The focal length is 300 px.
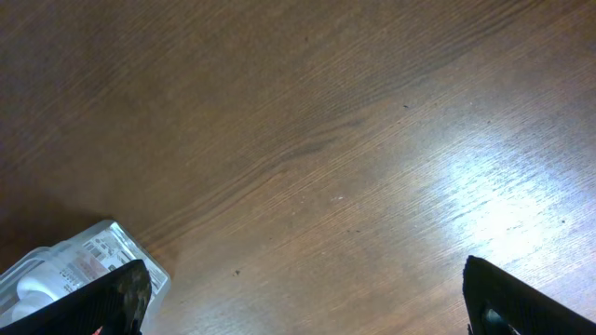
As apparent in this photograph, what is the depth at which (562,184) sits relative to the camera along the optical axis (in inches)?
12.86

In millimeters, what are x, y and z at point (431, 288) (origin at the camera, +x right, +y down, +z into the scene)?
(165, 148, 363)

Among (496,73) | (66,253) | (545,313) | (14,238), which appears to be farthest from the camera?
(14,238)

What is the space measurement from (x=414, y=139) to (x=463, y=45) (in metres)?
0.102

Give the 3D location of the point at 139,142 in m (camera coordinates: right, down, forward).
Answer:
(-0.172, -0.026, 0.332)

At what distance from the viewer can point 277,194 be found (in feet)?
1.118

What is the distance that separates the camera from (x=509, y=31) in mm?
292

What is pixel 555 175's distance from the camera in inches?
12.77

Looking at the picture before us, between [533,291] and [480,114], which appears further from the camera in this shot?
[480,114]

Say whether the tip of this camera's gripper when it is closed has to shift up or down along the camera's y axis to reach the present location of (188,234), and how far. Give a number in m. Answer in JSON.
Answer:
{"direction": "down", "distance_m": 0.045}

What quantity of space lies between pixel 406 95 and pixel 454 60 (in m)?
0.057

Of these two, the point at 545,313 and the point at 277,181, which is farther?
the point at 277,181

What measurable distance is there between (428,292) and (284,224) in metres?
0.195

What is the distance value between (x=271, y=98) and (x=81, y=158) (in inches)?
8.94

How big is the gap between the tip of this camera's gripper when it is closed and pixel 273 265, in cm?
28.2

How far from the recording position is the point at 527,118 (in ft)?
1.021

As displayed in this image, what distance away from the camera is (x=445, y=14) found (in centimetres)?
29.1

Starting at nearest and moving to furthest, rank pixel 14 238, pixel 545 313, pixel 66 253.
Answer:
pixel 545 313 → pixel 66 253 → pixel 14 238

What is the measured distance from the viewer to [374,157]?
32.7cm

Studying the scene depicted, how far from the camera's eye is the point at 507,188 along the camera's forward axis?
33.0 cm

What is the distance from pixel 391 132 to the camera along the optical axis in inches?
12.58

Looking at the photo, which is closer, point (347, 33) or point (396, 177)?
point (347, 33)

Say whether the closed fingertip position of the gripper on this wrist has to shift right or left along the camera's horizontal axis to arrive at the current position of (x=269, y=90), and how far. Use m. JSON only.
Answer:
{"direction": "left", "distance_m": 0.026}

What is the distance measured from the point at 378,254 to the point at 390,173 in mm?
99

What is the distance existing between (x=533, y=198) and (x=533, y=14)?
0.625 ft

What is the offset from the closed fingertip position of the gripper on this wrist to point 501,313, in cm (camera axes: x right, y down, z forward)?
(5.1, 0.1, -2.1)

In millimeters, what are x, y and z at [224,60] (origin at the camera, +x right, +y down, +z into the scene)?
(-72, -108, 309)
